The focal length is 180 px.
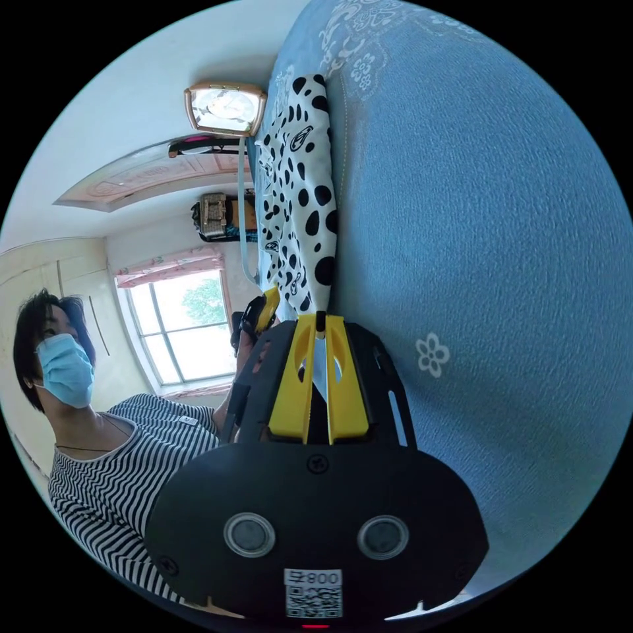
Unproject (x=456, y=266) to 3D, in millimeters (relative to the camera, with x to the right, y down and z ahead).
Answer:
(67, -28, 73)

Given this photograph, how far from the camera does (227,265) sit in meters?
3.14

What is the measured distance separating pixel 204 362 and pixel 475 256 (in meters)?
5.07

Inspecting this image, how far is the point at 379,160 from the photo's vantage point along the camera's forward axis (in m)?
0.10

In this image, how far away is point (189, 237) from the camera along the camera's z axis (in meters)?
2.65

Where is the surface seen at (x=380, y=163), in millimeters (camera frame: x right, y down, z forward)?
(46, -118, 103)

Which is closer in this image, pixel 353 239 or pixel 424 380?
pixel 424 380

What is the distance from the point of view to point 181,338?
357.7 cm

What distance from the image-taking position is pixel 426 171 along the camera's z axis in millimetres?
73

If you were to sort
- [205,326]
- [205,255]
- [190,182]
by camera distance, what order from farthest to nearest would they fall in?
[205,326] > [205,255] > [190,182]

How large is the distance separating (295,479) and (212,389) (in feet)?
16.68

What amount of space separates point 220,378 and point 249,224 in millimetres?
3782

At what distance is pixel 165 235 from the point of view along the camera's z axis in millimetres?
2436

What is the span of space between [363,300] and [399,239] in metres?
0.06

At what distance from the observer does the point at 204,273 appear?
315.8cm

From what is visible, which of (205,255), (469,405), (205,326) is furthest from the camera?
(205,326)

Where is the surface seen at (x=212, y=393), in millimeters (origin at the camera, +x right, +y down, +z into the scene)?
(-2717, 1795, 4034)

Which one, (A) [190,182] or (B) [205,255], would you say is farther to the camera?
(B) [205,255]

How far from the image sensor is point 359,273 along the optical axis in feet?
0.51

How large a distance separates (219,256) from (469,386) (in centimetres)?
367.8

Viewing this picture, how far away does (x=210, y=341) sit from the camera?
3893 mm

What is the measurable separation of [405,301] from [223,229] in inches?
110.64

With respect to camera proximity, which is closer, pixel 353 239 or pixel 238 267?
pixel 353 239
